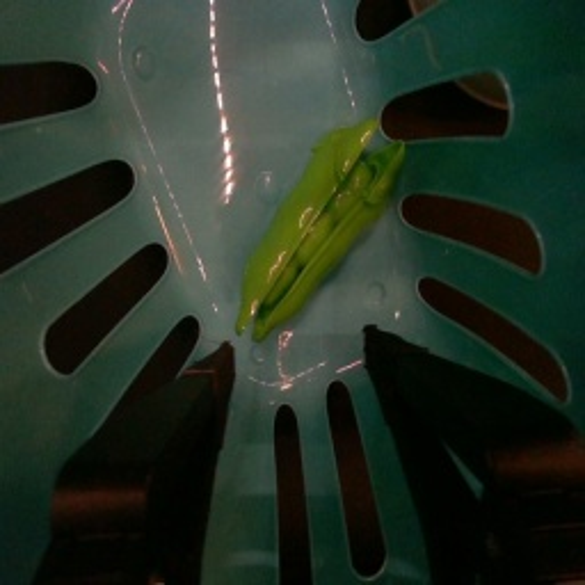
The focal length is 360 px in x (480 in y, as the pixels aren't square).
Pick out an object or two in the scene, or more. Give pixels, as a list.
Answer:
- pea pod (325,225)
- teal basket (138,138)

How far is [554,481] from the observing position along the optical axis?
0.07 m

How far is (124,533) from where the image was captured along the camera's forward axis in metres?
0.07

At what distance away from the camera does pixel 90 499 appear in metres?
0.07

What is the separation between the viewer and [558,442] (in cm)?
7.3

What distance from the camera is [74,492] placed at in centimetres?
6.9
